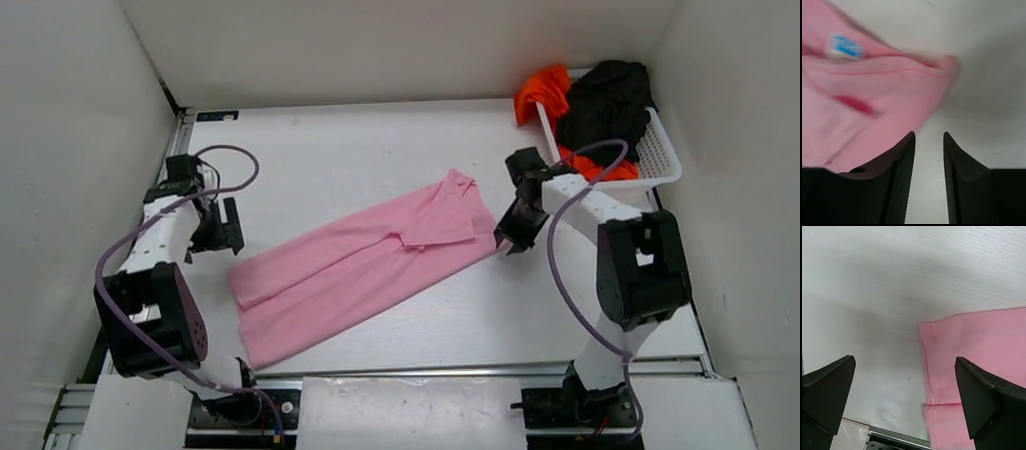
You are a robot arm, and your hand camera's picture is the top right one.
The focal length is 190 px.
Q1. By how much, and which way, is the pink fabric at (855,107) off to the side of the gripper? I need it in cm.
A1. left: 7.2 cm

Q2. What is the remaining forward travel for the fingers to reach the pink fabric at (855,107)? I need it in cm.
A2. about 3.6 cm

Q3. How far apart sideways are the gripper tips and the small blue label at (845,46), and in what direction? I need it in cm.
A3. left: 6.2 cm

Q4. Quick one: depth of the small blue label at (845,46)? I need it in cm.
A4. about 13.9 cm

